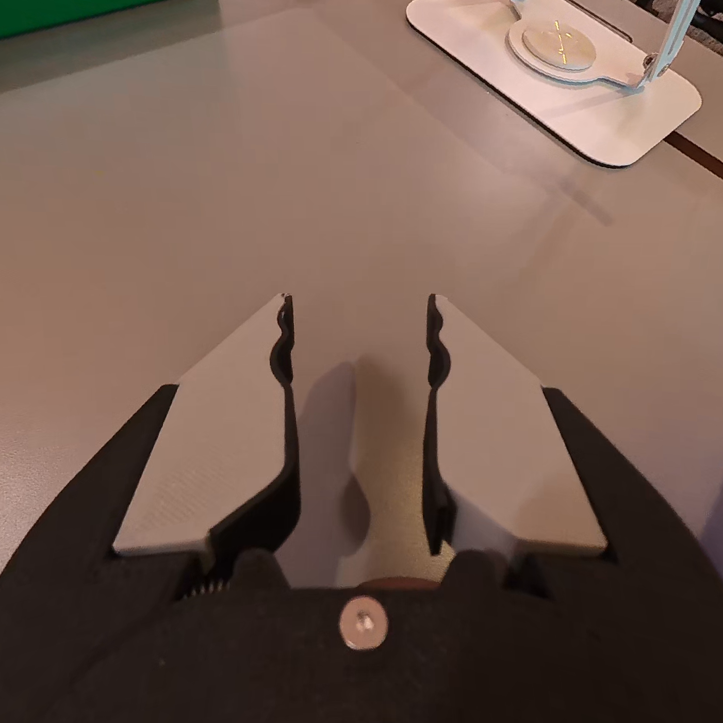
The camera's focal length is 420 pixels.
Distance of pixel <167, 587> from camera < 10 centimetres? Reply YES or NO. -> YES.
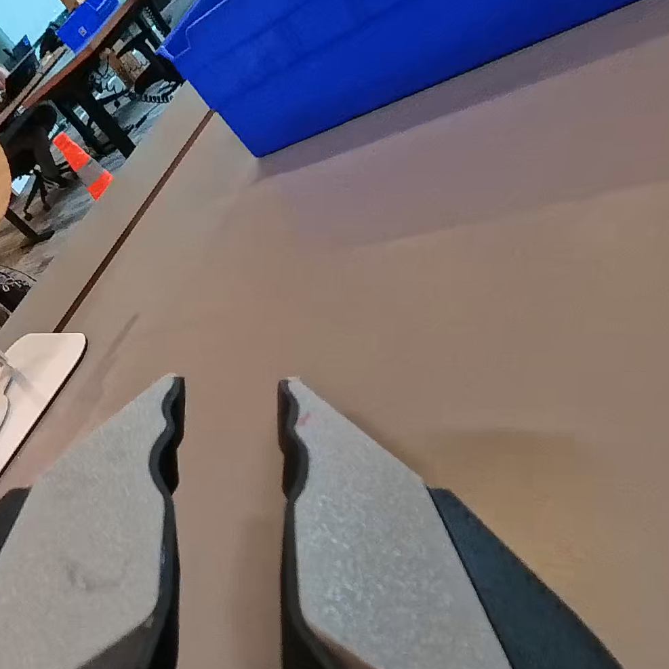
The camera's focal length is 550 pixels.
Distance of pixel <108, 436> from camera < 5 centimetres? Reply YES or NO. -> NO.
